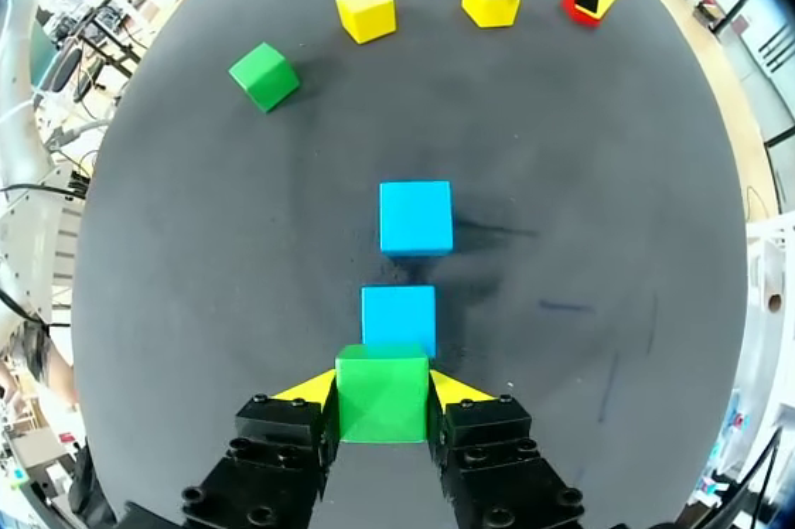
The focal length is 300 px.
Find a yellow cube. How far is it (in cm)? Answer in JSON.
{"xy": [367, 17], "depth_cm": 14.3}
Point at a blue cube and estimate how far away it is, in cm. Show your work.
Pixel: (415, 208)
Edge pixels: (415, 181), (415, 256)
Size in pixels = 256 − 181 = 75 px
True size ≈ 3.2 cm
Depth = focal length × true size ÷ size in pixels = 300 × 3.2 ÷ 75 = 12.8 cm
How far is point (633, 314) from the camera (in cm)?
13.9
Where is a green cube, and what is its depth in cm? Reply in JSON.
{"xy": [263, 71], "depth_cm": 13.5}
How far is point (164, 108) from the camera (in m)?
0.175
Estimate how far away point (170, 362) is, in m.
0.156
